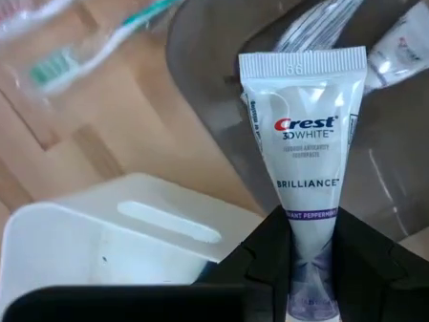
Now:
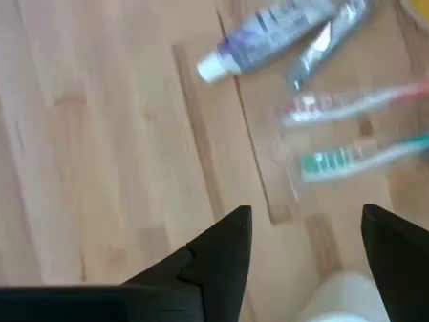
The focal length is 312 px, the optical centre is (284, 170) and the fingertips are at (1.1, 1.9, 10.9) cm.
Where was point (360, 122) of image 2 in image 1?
[80, 13]
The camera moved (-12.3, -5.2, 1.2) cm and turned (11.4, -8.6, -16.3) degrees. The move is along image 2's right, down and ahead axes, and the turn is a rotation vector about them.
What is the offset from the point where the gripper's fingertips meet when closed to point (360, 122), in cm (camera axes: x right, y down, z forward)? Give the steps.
Same point in image 1: (80, 13)
Lens distortion: small
Corrected for the turn = (80, 13) rotated by (-11.4, 8.6, 16.3) degrees = (189, 55)
Shift in x = 189 − 360 = -171 px
Pixels from centre = 189 − 284 = -95 px
Depth = (focal length × move right − pixels from centre × move ahead) / shift = (312 × (-12.3) − (-95) × 1.2) / (-171) = (-3837.6 − (-114)) / (-171) = -3723.6 / (-171) = 21.8 cm
Right of the camera = (x − centre x) × depth / focal length = (360 − 284) × 21.8 / 312 = 5.3 cm
Down from the camera = (y − centre y) × depth / focal length = (122 − 170) × 21.8 / 312 = -3.4 cm
Offset = (right, down, depth) − fingertips = (5.3, -3.4, 21.8) − (1.1, 1.9, 10.9) = (4.2, -5.3, 10.9) cm
Between the fingers? no
